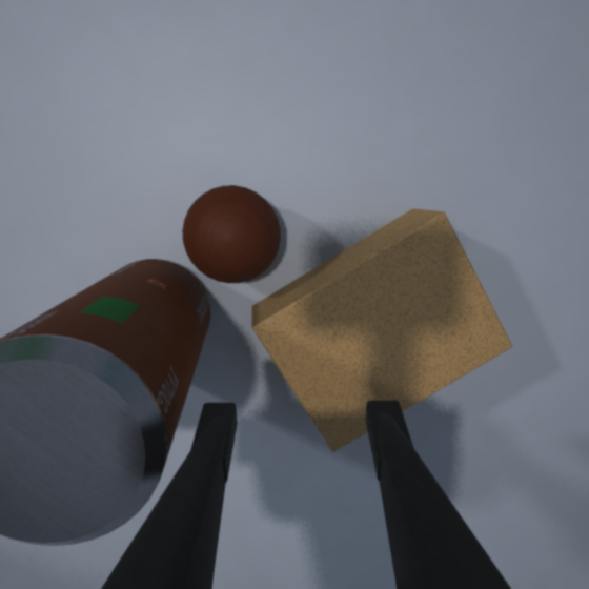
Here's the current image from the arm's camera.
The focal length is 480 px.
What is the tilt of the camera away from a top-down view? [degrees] 13 deg
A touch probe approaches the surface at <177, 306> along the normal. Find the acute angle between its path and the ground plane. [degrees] 0 deg
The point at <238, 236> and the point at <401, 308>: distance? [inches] 3 inches
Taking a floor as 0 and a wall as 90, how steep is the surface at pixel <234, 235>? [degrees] 8 deg
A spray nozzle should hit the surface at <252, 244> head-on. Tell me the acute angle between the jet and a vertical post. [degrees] 26 deg
